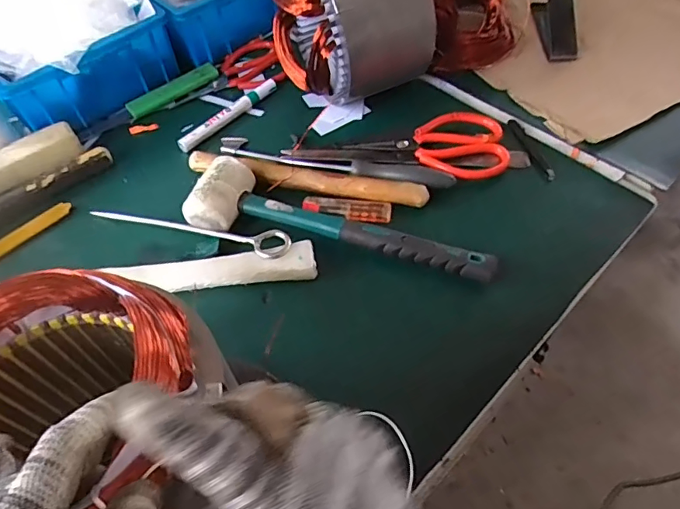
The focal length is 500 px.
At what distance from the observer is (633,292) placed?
1177mm

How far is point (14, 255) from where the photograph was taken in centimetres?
48.7

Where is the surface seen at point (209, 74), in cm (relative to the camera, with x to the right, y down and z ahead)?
(-16.2, -22.4, 62.2)

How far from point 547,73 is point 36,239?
1.969ft

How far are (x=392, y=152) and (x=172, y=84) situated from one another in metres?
0.295

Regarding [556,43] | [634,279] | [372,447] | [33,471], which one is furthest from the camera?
[634,279]

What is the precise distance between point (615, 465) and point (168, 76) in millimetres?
1102

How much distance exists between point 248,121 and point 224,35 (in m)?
0.130

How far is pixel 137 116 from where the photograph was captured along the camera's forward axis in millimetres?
595

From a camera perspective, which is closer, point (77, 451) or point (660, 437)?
point (77, 451)

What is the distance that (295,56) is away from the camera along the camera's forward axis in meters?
0.583

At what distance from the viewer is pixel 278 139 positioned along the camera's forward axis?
1.844 feet

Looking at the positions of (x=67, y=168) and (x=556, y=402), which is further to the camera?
(x=556, y=402)

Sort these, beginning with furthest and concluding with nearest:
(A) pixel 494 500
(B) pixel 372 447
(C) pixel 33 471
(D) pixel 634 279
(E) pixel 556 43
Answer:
1. (D) pixel 634 279
2. (A) pixel 494 500
3. (E) pixel 556 43
4. (B) pixel 372 447
5. (C) pixel 33 471

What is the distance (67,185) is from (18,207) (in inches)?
1.95

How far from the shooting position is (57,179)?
518 millimetres

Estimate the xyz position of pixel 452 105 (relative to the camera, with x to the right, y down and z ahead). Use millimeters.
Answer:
(130, -173, 578)

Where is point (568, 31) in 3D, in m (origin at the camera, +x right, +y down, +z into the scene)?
(0.269, -0.262, 0.588)

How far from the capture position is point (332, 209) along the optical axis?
1.589 feet

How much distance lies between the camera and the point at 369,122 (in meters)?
0.570

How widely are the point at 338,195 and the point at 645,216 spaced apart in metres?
0.290

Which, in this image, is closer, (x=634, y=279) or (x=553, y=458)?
(x=553, y=458)

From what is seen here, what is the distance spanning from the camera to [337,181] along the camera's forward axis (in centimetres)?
49.5
